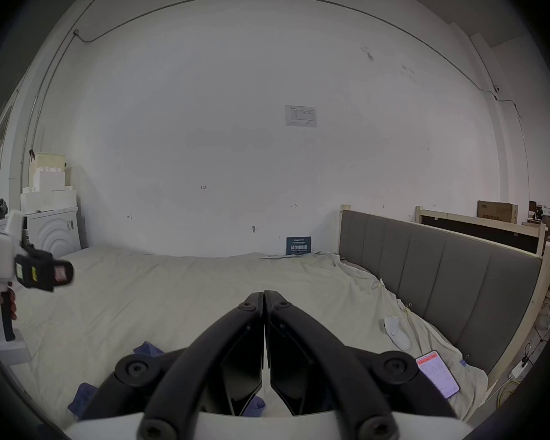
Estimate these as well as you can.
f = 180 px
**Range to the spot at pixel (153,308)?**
51.7 cm

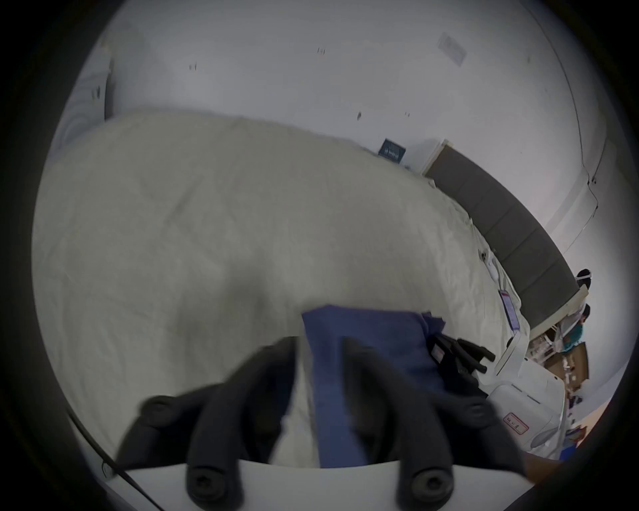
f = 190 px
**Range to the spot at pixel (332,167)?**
51.3 cm

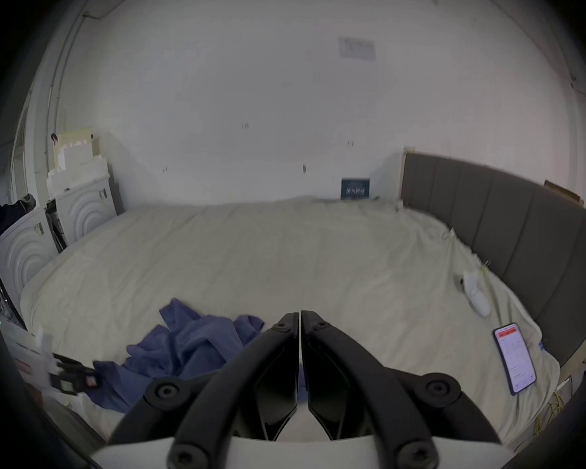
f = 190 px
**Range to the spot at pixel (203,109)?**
92.1 cm

